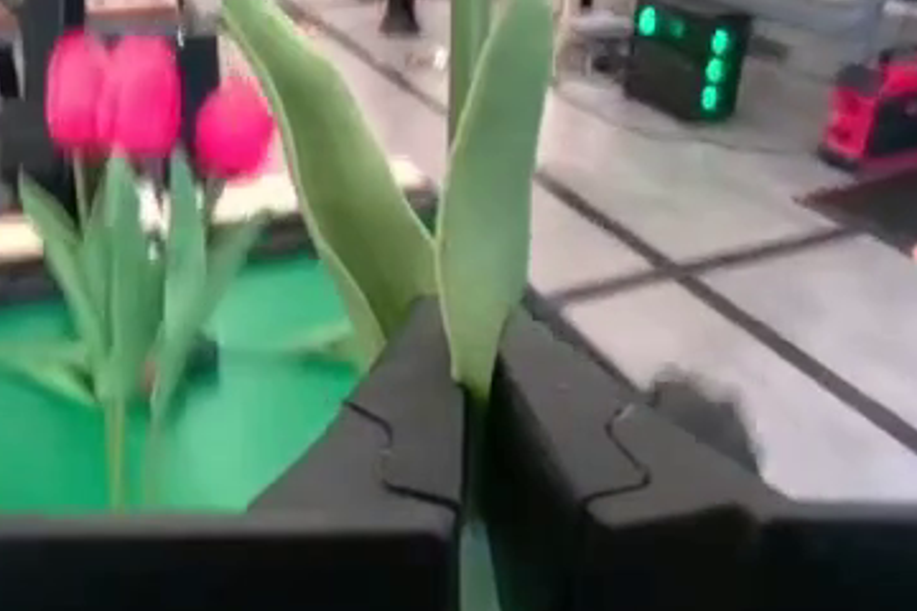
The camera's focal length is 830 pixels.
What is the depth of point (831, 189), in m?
2.812
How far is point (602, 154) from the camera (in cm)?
313.6
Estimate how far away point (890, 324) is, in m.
2.127
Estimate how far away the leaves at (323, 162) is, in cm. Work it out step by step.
Physical size ≈ 1.3 cm
Opposite edges: (291, 175), (379, 140)
Apparent size = sqrt((379 - 291)^2 + (175 - 140)^2) = 95 px
Distance = focal length * physical size / apparent size = 830 * 1.3 / 95 = 11.4 cm
